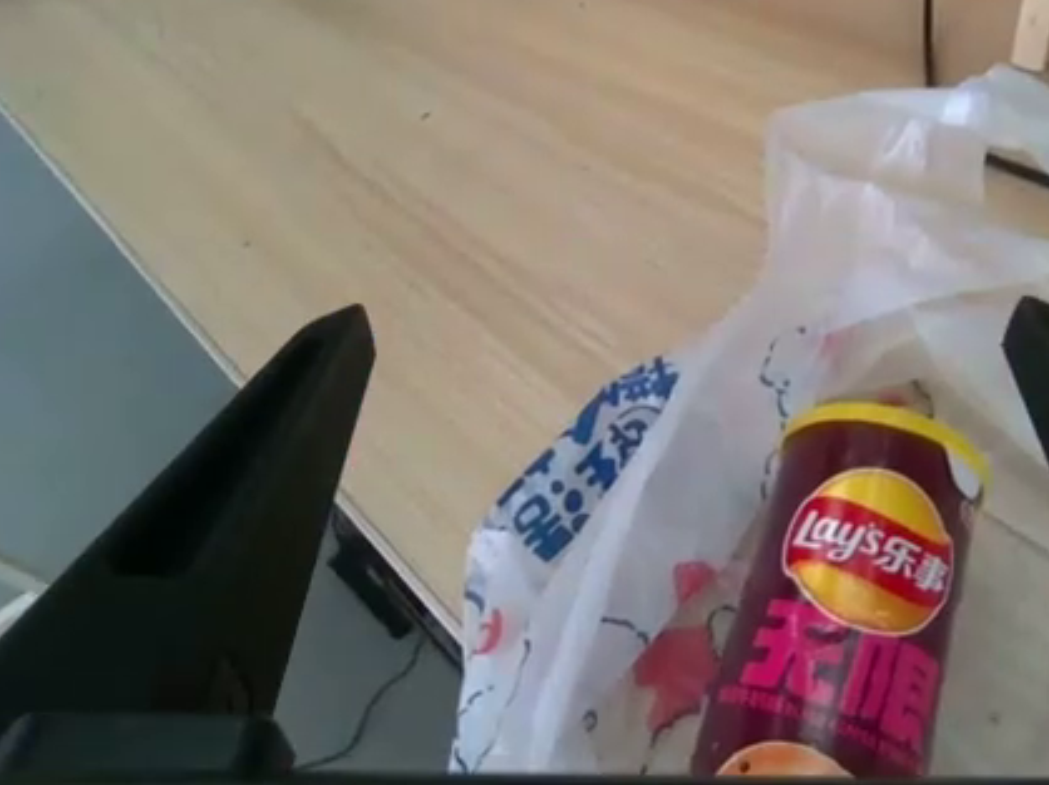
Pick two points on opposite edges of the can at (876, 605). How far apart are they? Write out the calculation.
Physical size ≈ 5.7 cm
Opposite edges: (747, 580), (948, 620)
Apparent size = √((948 − 747)² + (620 − 580)²) = 205 px
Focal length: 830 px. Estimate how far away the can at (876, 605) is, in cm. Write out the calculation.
Distance from the camera = focal length × physical size ÷ apparent size = 830 × 5.7 ÷ 205 = 23.1 cm
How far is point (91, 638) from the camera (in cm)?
6.9
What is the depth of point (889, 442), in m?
0.252
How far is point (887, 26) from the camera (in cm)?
48.5
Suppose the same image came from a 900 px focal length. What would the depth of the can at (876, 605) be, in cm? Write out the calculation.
Distance from the camera = focal length × physical size ÷ apparent size = 900 × 5.7 ÷ 205 = 25.0 cm
